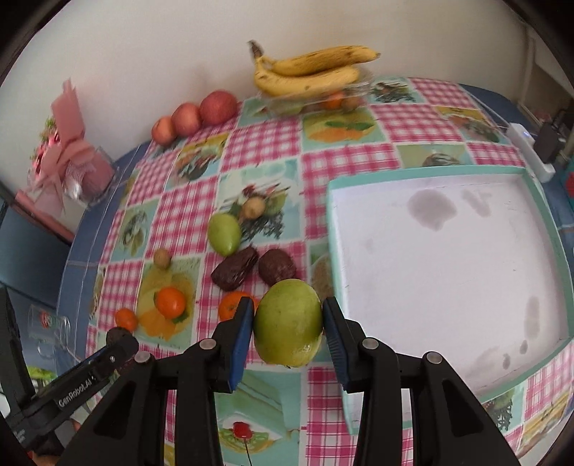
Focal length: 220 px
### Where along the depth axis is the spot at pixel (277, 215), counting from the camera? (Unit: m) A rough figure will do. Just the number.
0.25

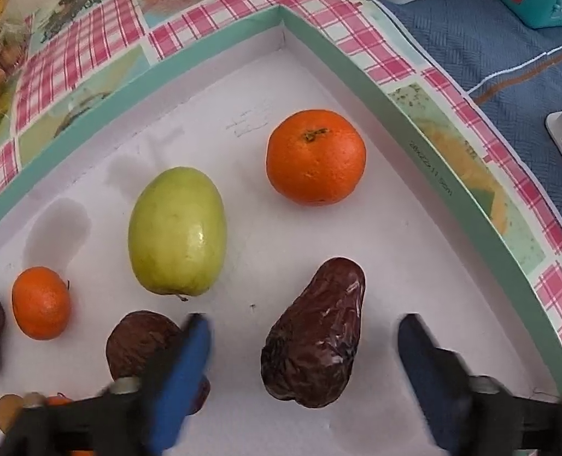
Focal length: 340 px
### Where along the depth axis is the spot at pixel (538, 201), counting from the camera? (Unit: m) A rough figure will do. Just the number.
0.13

